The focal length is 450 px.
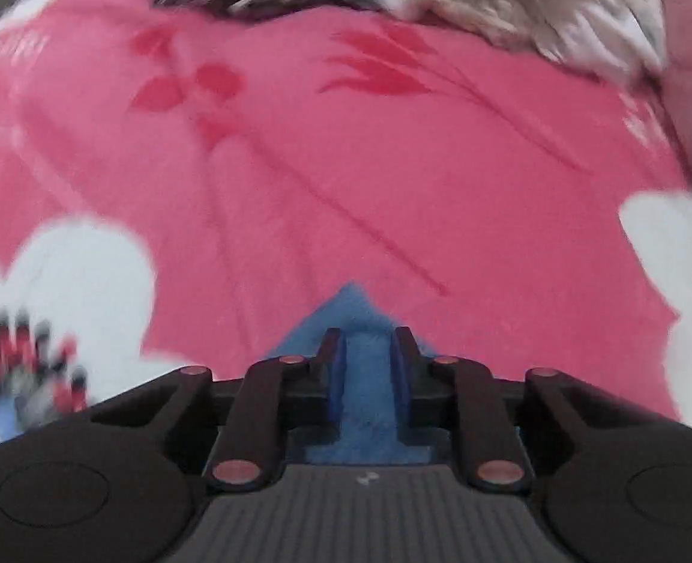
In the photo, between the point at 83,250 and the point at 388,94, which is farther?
the point at 388,94

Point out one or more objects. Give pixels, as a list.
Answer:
- folded jeans (355, 327)

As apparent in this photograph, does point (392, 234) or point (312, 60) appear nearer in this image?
point (392, 234)

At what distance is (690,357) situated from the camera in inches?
7.30

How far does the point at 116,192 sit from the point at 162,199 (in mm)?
32

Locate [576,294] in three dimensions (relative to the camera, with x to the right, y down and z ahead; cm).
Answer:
(11.5, 0.9, 20.4)

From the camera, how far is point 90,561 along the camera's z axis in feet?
0.131

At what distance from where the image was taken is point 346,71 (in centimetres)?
29.9

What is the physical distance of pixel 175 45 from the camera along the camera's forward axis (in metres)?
0.301

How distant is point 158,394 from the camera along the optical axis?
0.080 metres

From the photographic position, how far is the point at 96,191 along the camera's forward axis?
0.228m

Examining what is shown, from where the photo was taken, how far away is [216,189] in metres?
0.227

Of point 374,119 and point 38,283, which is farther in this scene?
point 374,119

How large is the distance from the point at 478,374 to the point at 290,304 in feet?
0.379

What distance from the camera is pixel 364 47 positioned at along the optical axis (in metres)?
0.319

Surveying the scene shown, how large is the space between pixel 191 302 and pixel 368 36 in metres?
0.266

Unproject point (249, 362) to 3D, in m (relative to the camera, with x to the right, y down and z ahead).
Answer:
(-0.039, 0.033, 0.179)

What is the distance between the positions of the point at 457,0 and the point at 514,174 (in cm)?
20.6
